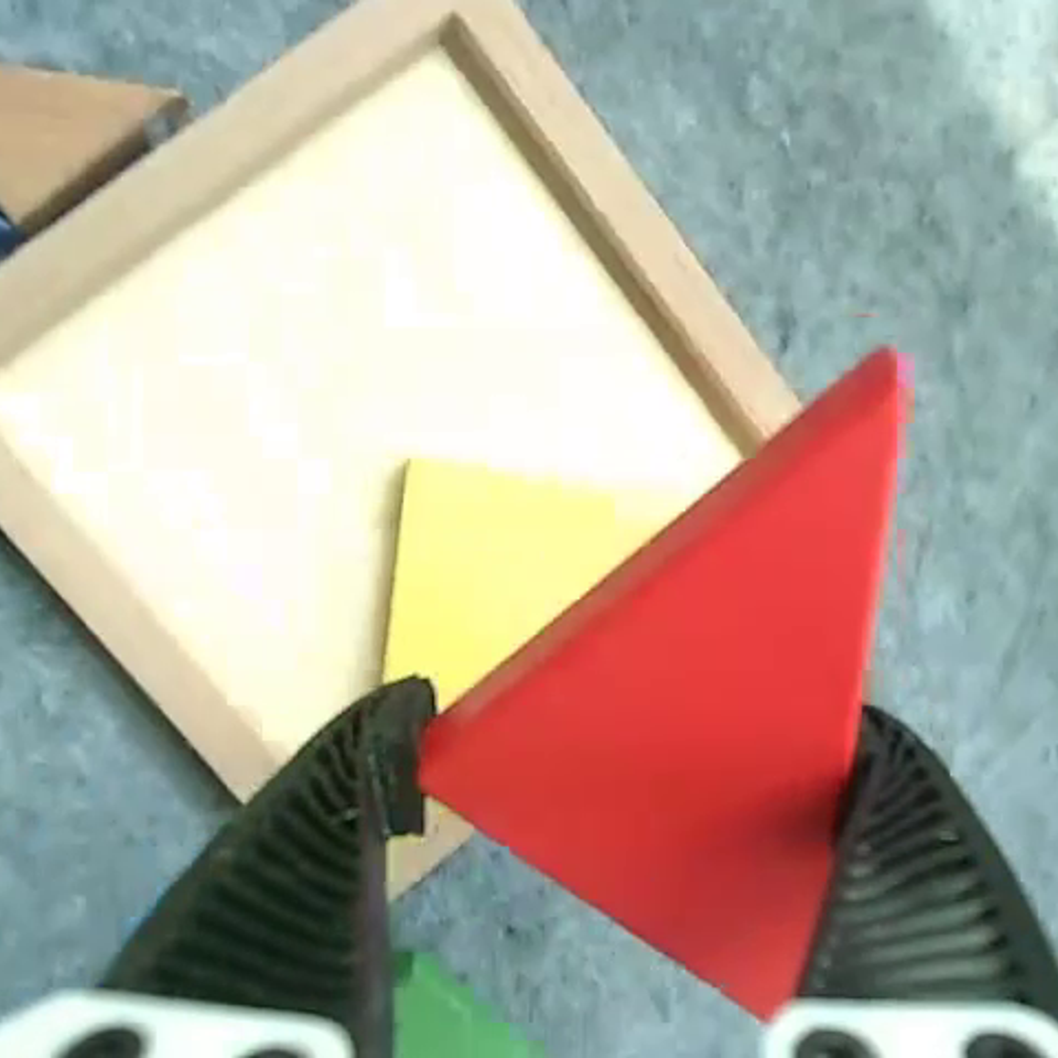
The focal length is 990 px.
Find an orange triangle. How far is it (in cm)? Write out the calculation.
Position in the image: (38, 137)
Opposite edges: (10, 219), (32, 68)
Apparent size = √((32 - 10)² + (219 - 68)²) = 153 px
Actual size ≈ 2.4 cm
Depth = focal length · actual size / apparent size = 990 · 2.4 / 153 = 15.5 cm
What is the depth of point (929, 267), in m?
0.194
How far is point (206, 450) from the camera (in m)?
0.172
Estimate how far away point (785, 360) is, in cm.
19.2
